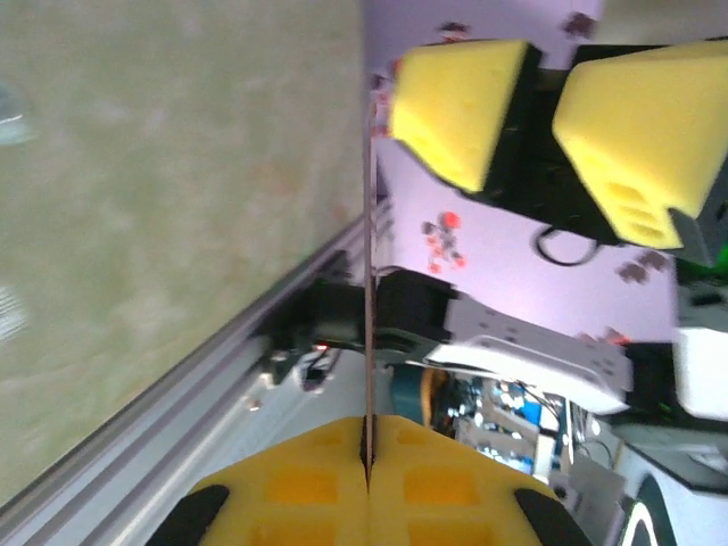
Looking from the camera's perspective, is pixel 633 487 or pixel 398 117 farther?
pixel 633 487

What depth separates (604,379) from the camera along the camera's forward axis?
0.43 m

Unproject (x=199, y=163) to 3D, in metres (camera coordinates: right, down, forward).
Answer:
(-0.115, -0.076, 0.311)

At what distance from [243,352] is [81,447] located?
155 mm

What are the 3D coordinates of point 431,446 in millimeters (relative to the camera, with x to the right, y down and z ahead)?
(11, 29, 76)

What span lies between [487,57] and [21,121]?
0.661 ft

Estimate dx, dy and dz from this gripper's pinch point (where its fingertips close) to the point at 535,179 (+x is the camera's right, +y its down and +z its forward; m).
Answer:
(0.069, -0.068, 0.089)

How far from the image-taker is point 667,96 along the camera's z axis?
0.09 m

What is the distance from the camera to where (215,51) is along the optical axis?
31.2 cm

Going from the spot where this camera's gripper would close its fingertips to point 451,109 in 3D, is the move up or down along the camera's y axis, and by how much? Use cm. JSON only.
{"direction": "up", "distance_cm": 8.6}

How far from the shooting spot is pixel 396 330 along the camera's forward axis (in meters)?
0.42

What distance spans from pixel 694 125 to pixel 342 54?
0.48 meters

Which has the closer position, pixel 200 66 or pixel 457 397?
pixel 200 66

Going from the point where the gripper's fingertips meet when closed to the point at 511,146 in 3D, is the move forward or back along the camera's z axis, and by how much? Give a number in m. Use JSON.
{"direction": "forward", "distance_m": 0.085}

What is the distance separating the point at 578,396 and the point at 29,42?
48.5cm

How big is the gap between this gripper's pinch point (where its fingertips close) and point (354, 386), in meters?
0.60

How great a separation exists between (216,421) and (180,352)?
3.24 inches

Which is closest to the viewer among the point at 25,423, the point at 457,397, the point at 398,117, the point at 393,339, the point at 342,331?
the point at 398,117

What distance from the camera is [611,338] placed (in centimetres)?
71.0

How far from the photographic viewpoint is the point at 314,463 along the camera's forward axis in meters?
0.07

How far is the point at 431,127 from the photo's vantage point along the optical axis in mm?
152

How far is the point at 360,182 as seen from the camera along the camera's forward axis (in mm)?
612

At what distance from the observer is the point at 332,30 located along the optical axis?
482mm

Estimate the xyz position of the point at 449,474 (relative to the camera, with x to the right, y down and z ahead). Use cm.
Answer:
(1.4, 3.2, 7.0)

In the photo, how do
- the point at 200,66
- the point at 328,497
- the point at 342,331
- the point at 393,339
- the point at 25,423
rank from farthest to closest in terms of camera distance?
the point at 342,331 → the point at 393,339 → the point at 200,66 → the point at 25,423 → the point at 328,497

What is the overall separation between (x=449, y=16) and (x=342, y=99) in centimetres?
23.1
